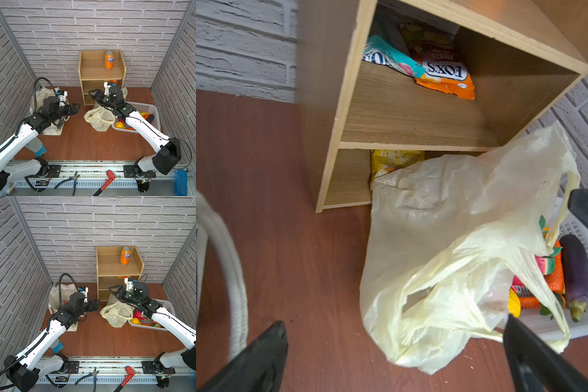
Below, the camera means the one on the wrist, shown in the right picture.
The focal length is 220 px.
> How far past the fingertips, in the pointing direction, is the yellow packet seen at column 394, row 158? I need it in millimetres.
409 mm.
